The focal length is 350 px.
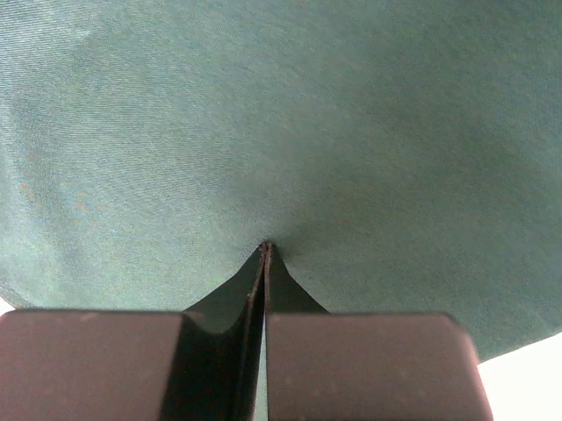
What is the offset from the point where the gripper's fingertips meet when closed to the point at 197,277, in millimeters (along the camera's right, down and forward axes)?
(-37, 15, 26)

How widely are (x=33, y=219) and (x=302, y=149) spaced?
0.546 feet

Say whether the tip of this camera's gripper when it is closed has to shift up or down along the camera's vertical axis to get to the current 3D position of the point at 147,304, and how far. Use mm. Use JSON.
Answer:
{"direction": "down", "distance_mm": 37}

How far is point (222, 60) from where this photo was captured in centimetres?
10.7

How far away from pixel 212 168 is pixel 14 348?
0.11 m

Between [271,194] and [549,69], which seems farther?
[271,194]

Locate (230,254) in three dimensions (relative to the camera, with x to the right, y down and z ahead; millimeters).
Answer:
(-23, 18, 156)

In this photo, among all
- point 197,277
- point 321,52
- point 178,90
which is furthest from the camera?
point 197,277

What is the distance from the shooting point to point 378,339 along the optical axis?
0.03m

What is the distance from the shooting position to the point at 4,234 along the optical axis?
8.22 inches

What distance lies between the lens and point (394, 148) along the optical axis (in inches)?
4.06

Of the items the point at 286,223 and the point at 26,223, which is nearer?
the point at 286,223

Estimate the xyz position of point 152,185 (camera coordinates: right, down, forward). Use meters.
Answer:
(-0.056, -0.013, 0.149)

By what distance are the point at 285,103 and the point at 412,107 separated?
0.04 meters

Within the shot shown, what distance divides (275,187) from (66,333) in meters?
0.10

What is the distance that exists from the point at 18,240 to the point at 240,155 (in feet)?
0.57

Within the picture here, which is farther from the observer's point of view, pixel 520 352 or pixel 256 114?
pixel 520 352

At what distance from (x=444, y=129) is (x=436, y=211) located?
0.03 m

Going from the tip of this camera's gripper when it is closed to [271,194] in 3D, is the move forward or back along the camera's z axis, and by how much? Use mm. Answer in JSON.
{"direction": "back", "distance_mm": 21}

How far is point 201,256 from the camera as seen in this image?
165 millimetres

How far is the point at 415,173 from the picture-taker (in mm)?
105

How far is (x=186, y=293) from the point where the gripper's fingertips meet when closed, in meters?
0.06

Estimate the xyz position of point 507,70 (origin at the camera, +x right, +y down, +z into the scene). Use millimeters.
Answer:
(54, -35, 81)

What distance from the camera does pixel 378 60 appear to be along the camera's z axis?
0.09 m

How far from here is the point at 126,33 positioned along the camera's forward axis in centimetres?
11.1

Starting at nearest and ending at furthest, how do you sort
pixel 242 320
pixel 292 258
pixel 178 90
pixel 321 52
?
pixel 242 320, pixel 321 52, pixel 178 90, pixel 292 258

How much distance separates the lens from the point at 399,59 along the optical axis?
0.290 ft
